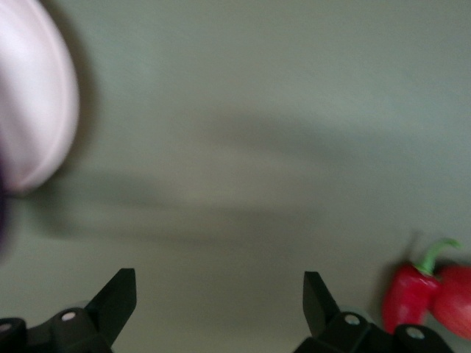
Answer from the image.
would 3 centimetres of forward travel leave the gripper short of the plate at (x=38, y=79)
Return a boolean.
true
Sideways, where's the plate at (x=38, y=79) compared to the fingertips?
left: 15.1 centimetres
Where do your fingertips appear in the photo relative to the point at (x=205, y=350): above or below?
above
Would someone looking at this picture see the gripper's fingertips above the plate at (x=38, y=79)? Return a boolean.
false
